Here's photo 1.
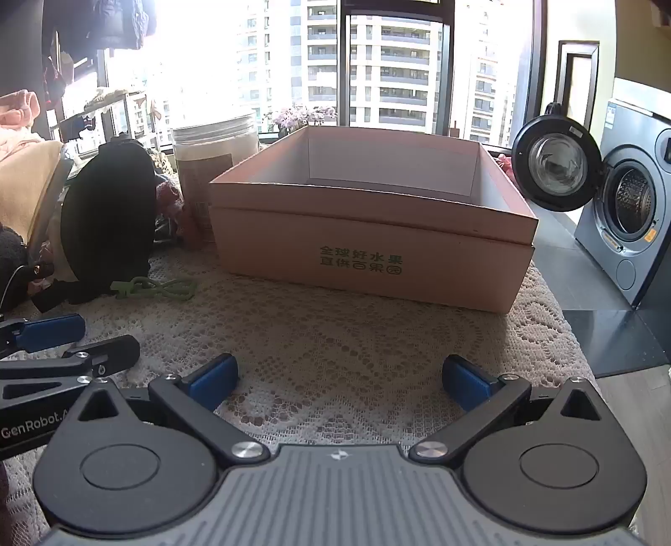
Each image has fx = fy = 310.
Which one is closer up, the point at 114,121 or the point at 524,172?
the point at 524,172
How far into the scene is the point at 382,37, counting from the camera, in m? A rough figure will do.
1.5 m
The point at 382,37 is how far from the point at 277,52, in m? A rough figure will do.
0.7 m
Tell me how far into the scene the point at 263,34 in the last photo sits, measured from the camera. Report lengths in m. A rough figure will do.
1.6 m
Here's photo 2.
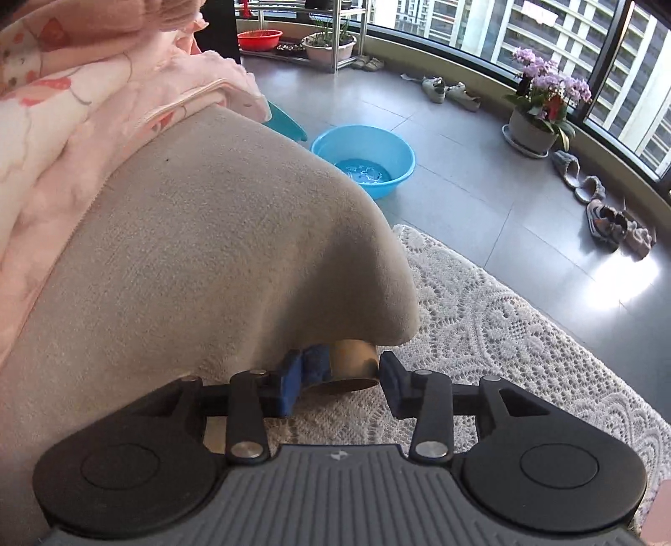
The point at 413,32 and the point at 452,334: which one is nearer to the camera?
the point at 452,334
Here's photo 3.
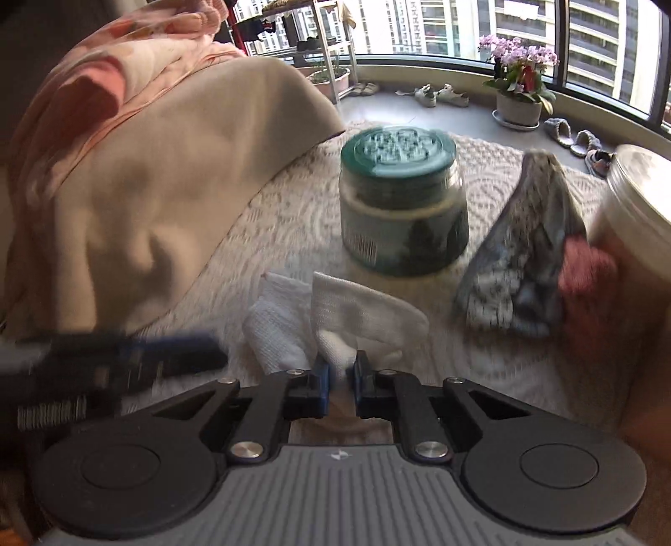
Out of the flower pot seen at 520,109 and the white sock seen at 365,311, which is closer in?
the white sock
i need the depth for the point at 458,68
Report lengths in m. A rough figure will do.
1.5 m
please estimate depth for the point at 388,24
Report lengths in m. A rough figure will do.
1.6 m
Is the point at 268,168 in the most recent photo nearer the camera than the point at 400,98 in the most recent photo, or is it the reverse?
the point at 268,168 in the most recent photo
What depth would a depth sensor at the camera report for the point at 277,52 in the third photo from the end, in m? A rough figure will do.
1.6 m
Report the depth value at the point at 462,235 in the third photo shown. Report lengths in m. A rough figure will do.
0.2 m
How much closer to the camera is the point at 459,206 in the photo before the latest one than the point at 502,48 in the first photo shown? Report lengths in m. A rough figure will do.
0.4 m
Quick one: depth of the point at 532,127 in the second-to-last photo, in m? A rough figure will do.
1.1 m
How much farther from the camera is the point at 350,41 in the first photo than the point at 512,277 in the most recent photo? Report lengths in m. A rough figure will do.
1.4 m
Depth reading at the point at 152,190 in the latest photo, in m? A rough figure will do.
0.2 m
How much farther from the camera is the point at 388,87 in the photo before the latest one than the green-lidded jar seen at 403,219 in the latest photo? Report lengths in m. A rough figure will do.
1.3 m
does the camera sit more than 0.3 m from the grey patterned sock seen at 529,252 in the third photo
nope
